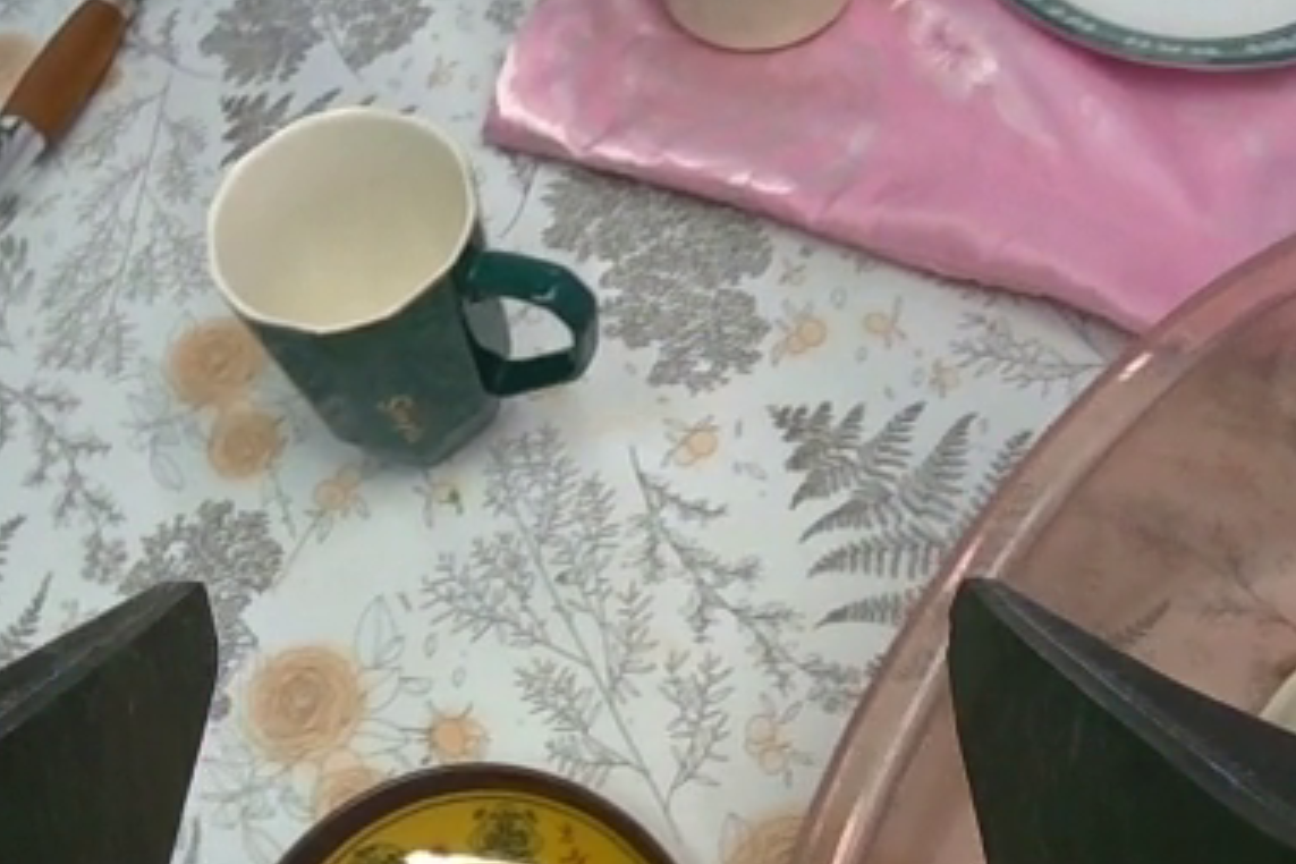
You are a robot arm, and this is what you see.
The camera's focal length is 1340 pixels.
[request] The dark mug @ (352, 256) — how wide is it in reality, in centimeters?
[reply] 7.4 centimeters
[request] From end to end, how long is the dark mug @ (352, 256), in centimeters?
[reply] 11.5 centimeters
